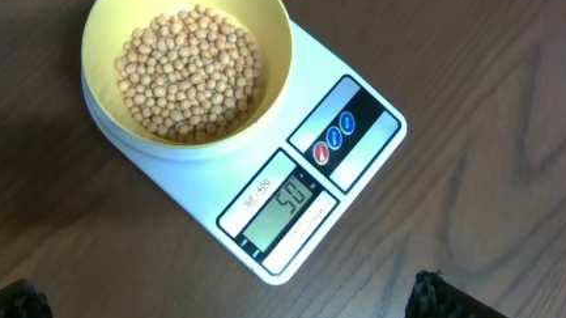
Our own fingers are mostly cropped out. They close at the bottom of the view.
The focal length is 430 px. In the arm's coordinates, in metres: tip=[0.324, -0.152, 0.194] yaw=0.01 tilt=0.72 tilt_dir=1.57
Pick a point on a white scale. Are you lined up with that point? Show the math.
White scale: pixel (285, 185)
Where the gripper would land if it went straight down: (224, 282)
Gap right in the picture ≈ 0.041 m
Gap up in the picture ≈ 0.064 m
Picture right, in the arm's axes = (cos(yaw), sin(yaw)) = (cos(0.01), sin(0.01)) = (1.000, 0.010)
Picture up, in the arm's axes = (-sin(yaw), cos(yaw)) = (-0.010, 1.000)
Move = gap right * picture right + gap up * picture up = 0.041 * (1.000, 0.010) + 0.064 * (-0.010, 1.000) = (0.040, 0.064) m
Goal = tip + move = (0.324, -0.152) + (0.040, 0.064) = (0.364, -0.088) m
Distance to move = sqrt(0.040^2 + 0.064^2) = 0.075 m
Lined up (within 0.02 m)? 0.075 >= 0.02, so no
